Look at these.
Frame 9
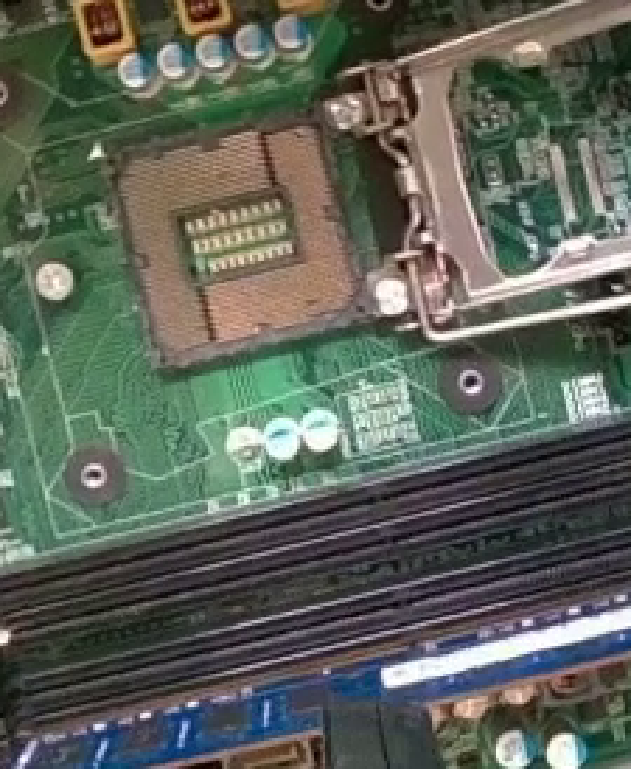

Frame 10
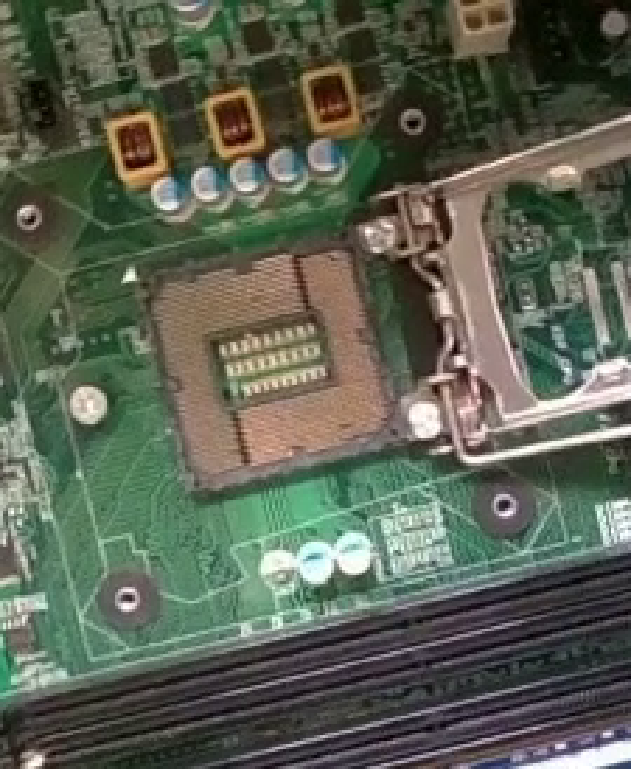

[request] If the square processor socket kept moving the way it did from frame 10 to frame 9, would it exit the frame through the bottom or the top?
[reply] the top
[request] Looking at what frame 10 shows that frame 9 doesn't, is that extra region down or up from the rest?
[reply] up
